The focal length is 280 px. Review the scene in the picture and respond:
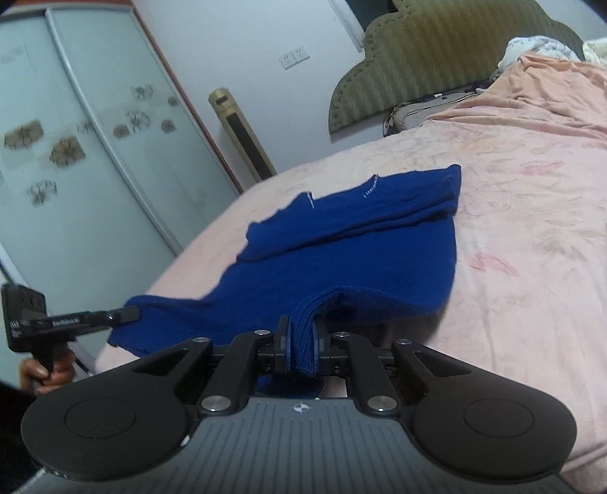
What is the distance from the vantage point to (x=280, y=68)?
142.6 centimetres

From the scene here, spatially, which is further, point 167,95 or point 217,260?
point 167,95

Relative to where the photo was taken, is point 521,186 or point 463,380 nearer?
point 463,380

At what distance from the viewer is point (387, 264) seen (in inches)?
12.74

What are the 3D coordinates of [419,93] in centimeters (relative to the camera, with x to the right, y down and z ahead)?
(69.2, -92.8, 132.8)

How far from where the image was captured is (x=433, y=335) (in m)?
0.217

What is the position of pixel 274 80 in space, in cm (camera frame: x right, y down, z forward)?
(-15.4, -105.6, 147.4)

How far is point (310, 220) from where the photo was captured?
1.730ft

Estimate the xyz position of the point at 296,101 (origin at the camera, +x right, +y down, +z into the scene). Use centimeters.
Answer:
(-2.0, -92.6, 153.3)

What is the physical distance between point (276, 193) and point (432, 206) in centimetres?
55.3

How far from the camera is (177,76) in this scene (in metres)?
1.499

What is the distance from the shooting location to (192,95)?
1575 mm

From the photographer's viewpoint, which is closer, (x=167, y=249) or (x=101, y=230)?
(x=101, y=230)

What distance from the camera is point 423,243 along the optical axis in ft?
1.049

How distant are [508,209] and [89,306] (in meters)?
1.188

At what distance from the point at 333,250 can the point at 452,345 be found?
0.786 ft

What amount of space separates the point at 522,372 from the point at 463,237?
0.188 metres

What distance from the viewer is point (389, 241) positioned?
36.2cm

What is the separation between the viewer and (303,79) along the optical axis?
4.745ft

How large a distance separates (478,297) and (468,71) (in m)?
1.674

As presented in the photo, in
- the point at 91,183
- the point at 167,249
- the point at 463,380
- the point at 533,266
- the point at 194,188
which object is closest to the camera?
the point at 463,380

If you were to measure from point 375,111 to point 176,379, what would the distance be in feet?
5.581

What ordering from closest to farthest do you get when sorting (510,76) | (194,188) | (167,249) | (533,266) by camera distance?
(533,266), (510,76), (167,249), (194,188)
